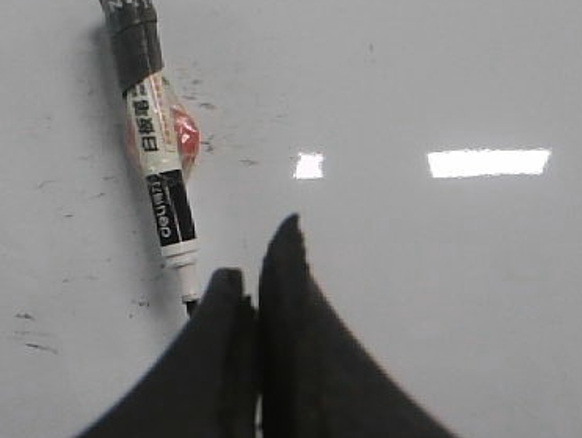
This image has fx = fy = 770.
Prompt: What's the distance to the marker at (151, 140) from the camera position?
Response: 29.8 cm.

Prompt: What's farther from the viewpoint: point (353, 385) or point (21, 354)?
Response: Point (21, 354).

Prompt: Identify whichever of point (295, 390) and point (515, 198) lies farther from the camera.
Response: Point (515, 198).

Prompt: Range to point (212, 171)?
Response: 32.6 cm.

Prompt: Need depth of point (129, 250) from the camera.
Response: 32.4 cm.

